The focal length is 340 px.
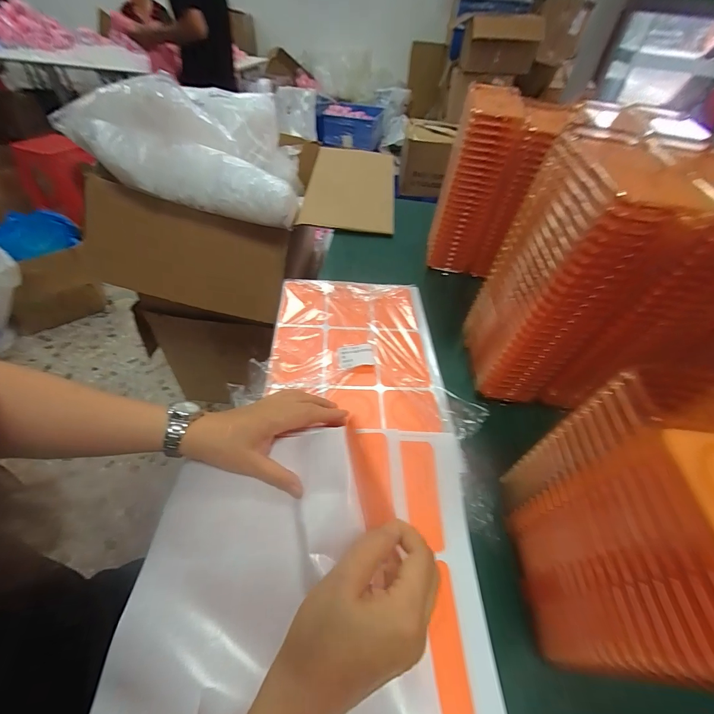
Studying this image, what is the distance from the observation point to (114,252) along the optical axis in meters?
0.823

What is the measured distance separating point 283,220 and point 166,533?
1.876ft

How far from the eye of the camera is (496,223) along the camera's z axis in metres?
0.595

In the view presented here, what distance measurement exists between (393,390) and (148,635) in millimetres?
328

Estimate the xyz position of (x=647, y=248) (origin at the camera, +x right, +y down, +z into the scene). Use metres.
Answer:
(0.241, -0.090, 0.284)

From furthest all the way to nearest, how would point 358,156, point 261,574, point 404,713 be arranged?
point 358,156 → point 261,574 → point 404,713

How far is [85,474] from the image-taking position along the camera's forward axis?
3.676 ft

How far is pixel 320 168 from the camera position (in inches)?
38.68

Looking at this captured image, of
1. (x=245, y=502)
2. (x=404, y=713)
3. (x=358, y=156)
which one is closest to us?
(x=404, y=713)

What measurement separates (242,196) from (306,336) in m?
0.343

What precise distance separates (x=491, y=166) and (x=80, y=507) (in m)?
1.421

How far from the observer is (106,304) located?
1655 millimetres

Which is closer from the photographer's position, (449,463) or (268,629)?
(268,629)

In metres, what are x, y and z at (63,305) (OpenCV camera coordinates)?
(-1.352, -0.239, 1.577)

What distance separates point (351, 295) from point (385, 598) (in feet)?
1.458

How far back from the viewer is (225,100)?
806 millimetres

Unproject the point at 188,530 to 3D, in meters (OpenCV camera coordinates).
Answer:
(-0.157, 0.161, 0.318)

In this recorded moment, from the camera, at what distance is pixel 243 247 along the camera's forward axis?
77.8cm

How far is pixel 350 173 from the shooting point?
102.6cm

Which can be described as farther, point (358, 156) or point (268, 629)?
point (358, 156)

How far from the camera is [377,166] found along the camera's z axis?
103.3 cm

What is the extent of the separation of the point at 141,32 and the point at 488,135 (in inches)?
73.39
